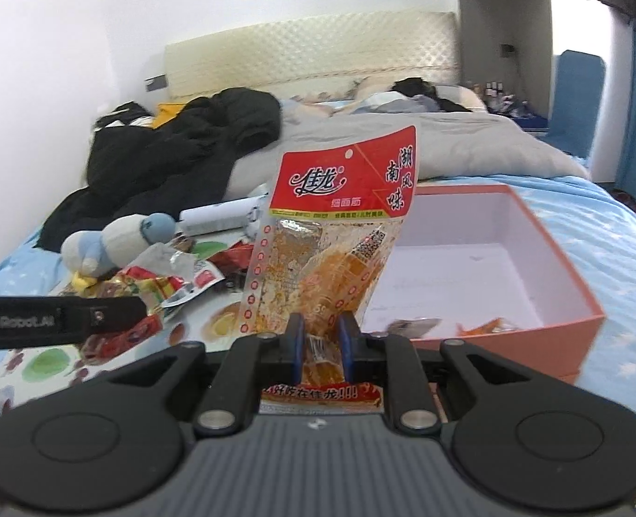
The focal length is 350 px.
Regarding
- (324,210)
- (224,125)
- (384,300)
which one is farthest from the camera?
(224,125)

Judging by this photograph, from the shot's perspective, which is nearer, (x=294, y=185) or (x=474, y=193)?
(x=294, y=185)

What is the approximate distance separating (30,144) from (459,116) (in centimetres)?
192.1

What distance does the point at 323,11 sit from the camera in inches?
64.76

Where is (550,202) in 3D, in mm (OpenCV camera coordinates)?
(542, -123, 664)

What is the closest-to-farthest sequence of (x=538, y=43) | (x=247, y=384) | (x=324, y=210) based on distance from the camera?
1. (x=247, y=384)
2. (x=324, y=210)
3. (x=538, y=43)

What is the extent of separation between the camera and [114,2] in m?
1.534

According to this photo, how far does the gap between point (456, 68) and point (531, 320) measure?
1.861 metres

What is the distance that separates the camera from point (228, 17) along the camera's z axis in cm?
166.7

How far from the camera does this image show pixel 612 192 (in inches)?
65.26

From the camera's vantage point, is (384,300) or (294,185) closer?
(294,185)

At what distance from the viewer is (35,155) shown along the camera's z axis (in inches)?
48.16

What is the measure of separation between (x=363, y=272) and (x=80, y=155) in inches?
83.20

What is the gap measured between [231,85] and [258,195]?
140.5 cm

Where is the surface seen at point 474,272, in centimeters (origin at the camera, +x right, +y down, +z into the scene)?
(25.2, 2.6, 51.8)

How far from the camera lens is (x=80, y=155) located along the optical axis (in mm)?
1603

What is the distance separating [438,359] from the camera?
0.085m

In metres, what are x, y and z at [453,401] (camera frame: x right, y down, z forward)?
(0.032, 0.035, 0.073)

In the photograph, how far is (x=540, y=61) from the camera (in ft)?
4.542

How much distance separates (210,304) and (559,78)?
74.73 inches

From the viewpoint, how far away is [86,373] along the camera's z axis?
16.20 inches

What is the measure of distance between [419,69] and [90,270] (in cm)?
191.7

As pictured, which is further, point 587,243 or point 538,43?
point 538,43
